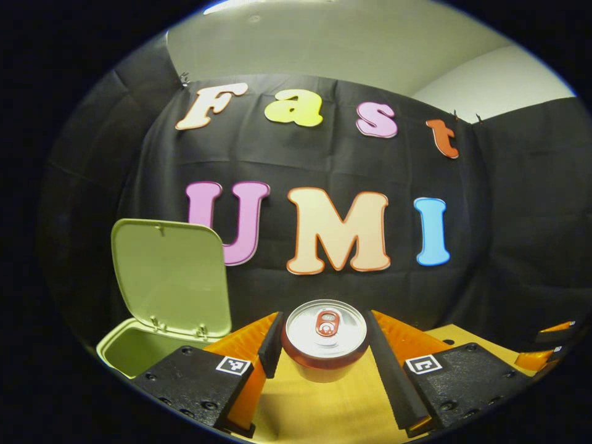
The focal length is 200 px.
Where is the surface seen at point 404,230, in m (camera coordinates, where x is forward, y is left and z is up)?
(0.610, -0.374, -0.035)

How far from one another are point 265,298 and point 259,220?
287 mm

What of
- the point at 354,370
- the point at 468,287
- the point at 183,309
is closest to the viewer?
the point at 183,309

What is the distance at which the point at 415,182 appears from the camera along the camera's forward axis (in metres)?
0.633

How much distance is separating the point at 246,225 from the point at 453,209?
2.572ft

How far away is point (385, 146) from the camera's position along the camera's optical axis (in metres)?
0.650

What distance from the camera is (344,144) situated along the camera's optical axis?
0.651 metres

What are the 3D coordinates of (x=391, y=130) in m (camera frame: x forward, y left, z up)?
(0.665, -0.379, 0.439)

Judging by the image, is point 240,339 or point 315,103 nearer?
point 240,339

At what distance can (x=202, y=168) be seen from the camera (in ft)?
2.054

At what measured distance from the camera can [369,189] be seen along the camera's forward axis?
63.1 cm

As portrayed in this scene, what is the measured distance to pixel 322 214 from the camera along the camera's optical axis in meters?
0.610

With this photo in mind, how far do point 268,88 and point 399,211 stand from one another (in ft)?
2.637

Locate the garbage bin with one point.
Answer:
(137,345)

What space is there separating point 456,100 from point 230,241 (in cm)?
186.7

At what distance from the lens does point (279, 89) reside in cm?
67.6

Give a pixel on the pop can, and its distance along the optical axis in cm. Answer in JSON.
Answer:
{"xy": [324, 340], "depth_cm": 10.1}

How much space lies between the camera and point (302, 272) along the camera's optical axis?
0.597m

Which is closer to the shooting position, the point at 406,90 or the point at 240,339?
the point at 240,339
